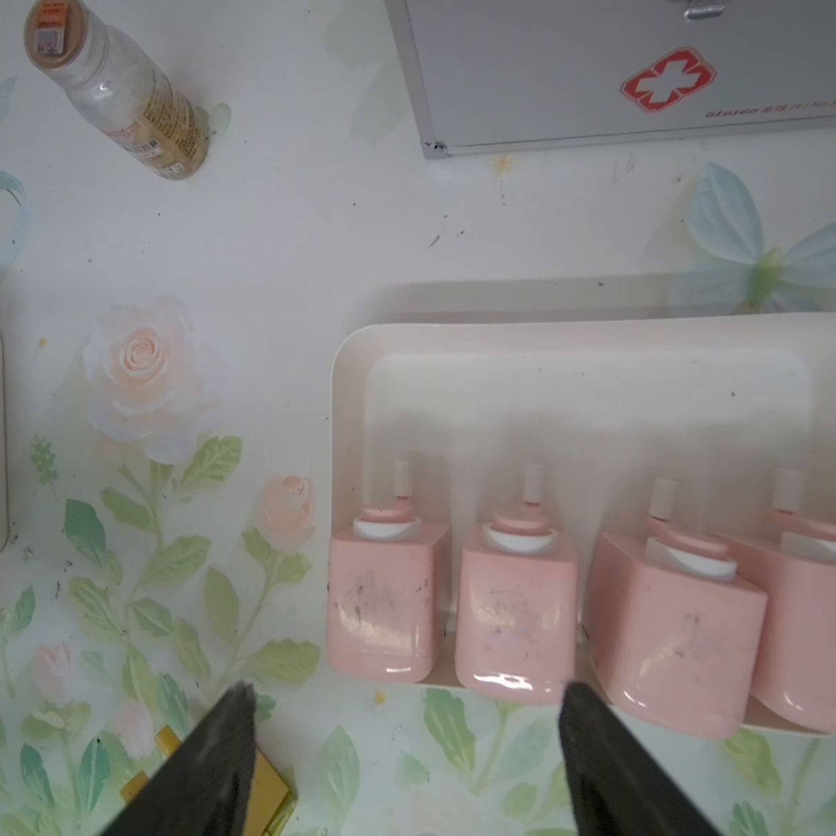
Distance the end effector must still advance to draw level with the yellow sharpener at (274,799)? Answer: 10.9 cm
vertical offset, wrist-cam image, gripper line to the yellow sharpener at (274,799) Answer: Down by 24.1 cm
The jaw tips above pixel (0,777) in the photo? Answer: Yes
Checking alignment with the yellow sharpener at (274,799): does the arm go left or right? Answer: Left
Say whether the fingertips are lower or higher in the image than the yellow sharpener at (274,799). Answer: Higher
